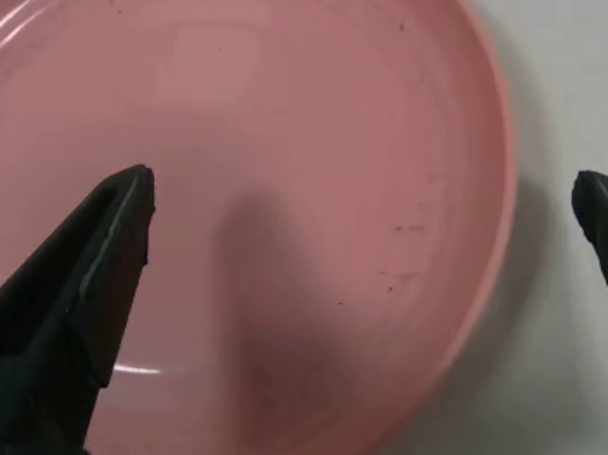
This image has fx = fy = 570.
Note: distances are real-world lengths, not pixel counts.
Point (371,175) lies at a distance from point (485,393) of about 0.068 meters.
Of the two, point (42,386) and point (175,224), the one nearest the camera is point (42,386).
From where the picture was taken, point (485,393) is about 0.149 meters away.
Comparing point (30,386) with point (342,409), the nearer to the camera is point (30,386).
